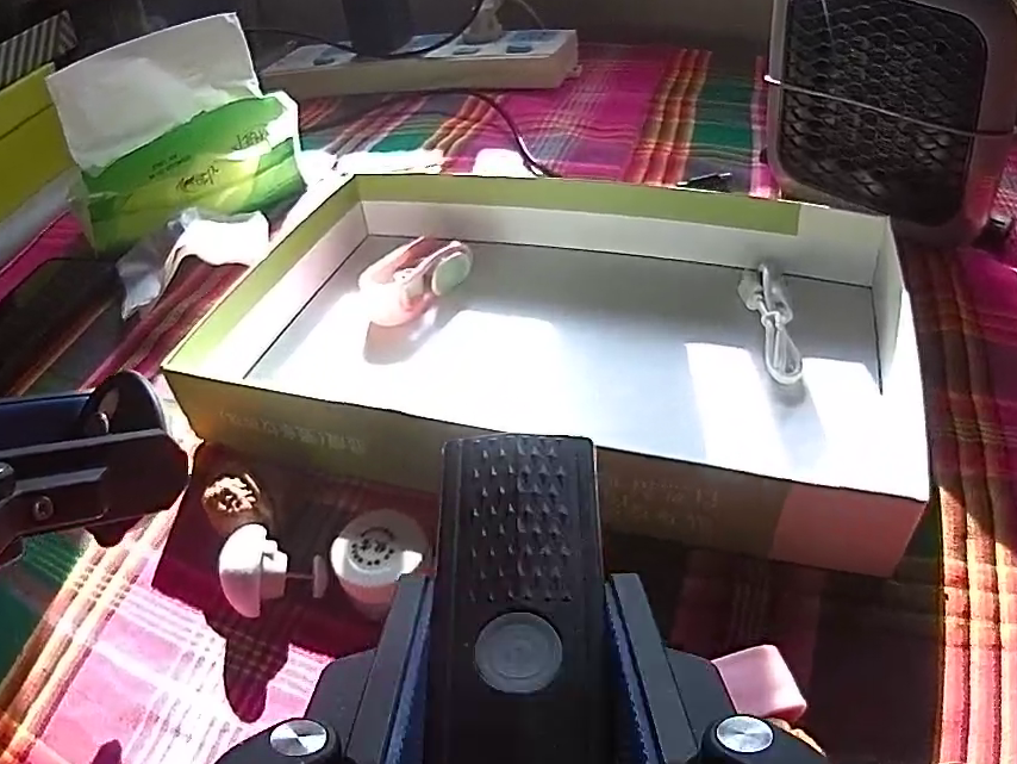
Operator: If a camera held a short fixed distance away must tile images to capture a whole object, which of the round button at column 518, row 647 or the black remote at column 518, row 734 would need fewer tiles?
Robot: the round button
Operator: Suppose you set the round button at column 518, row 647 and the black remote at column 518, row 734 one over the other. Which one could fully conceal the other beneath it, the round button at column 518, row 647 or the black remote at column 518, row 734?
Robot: the black remote
